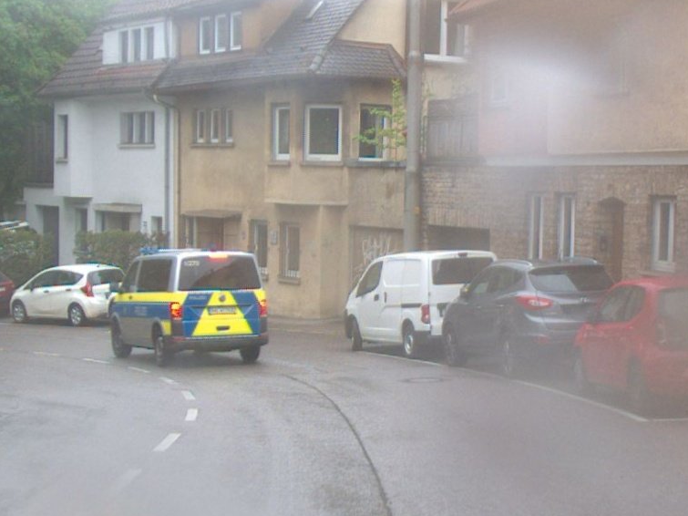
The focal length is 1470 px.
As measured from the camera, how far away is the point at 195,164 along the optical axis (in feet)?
140

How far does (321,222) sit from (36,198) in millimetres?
19212

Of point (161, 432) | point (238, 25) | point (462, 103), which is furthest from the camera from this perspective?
point (238, 25)

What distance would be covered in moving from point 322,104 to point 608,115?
12.0 m

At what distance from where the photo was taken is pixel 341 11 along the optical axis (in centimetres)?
3709

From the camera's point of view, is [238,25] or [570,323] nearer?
[570,323]

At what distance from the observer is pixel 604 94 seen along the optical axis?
26032 mm

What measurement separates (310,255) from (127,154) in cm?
1122

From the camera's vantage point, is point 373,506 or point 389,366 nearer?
point 373,506

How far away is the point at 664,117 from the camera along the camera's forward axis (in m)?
23.9

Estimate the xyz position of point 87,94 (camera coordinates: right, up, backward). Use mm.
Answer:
(-8097, 4945, -47191)

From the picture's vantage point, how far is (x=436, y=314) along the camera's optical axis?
25.7 meters

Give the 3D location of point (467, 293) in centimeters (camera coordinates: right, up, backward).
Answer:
(198, -53, -2344)

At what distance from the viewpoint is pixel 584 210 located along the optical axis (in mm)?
27435

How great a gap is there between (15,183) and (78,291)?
18866 mm

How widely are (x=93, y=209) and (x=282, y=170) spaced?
42.7ft

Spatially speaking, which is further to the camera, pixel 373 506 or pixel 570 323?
pixel 570 323

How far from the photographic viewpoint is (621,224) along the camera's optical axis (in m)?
26.6

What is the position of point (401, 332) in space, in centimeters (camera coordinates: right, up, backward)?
(104, -130, -2682)

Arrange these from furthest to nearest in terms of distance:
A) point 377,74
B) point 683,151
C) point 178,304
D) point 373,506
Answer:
1. point 377,74
2. point 178,304
3. point 683,151
4. point 373,506

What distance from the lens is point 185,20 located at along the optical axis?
4305 cm

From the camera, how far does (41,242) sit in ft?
149

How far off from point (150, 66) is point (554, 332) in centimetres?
2566
